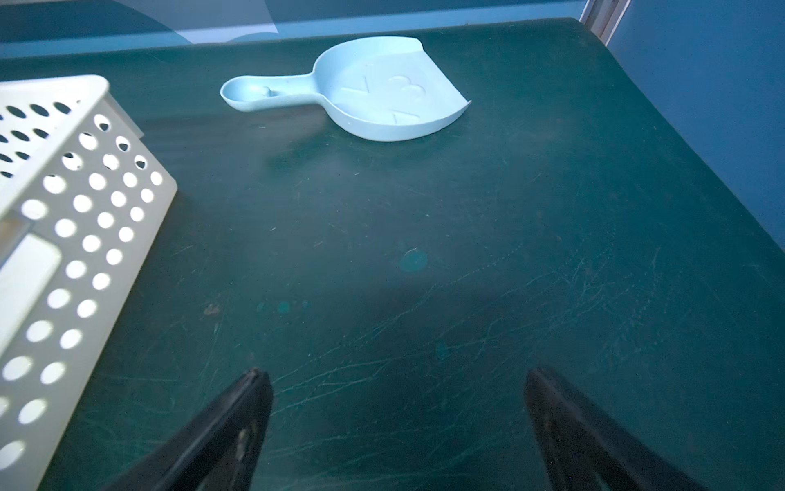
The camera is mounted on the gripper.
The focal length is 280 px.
### How should I move, left or right, to get my gripper in line with the white basket seen at (88, 190)?
Left, judging by the image.

### What's the approach-axis offset to the white basket seen at (88, 190) from the fingertips? Measure in meters.
That'd be 0.079 m.

### which way in the cam pic up or down so the jaws face the white basket seen at (88, 190)
Go up.

